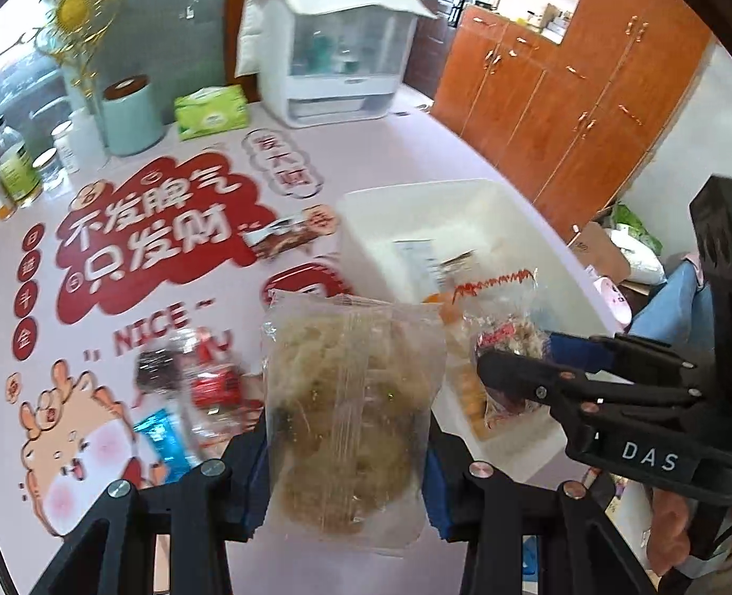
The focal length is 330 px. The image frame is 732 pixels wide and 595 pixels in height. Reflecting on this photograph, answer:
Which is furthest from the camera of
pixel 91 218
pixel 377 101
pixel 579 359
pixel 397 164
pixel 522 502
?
pixel 377 101

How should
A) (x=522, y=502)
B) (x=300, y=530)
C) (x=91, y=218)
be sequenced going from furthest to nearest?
1. (x=91, y=218)
2. (x=300, y=530)
3. (x=522, y=502)

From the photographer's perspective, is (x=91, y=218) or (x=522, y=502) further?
(x=91, y=218)

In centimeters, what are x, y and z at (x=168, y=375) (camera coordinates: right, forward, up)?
(-18.3, 25.6, -6.9)

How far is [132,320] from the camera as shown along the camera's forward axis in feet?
0.934

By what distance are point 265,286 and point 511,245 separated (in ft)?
1.049

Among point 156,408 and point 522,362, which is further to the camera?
point 156,408

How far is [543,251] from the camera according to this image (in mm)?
365

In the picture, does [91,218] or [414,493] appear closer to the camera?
[414,493]

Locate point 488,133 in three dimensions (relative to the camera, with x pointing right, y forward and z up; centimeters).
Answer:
(77.7, 176.1, 103.3)

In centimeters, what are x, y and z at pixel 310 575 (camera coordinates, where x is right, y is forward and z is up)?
(-4.3, 19.8, -23.3)

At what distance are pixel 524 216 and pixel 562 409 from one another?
0.349 m

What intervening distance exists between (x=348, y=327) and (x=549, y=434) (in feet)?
0.977

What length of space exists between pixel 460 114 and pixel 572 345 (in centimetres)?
218.6

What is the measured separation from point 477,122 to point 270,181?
185.6 centimetres

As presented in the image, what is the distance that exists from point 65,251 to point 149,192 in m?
0.156

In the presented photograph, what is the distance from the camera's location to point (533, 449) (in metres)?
0.266

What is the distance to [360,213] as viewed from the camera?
35.0 centimetres

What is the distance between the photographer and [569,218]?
1540 millimetres

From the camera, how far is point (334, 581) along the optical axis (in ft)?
0.652

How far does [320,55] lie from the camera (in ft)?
1.400

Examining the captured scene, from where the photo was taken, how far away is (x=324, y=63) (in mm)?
441

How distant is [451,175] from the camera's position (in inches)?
21.16
